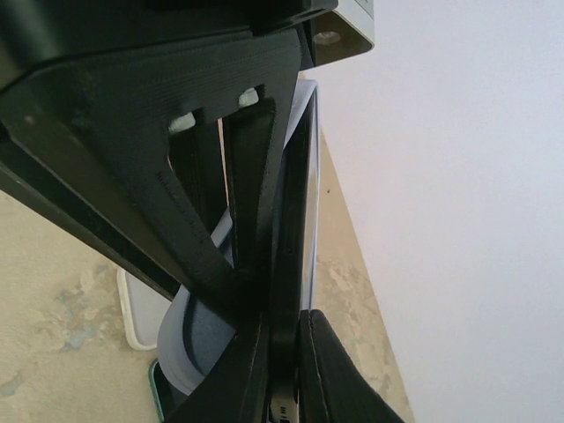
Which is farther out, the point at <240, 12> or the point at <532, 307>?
the point at <532, 307>

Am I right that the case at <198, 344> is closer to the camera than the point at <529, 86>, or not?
yes

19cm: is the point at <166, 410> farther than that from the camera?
yes

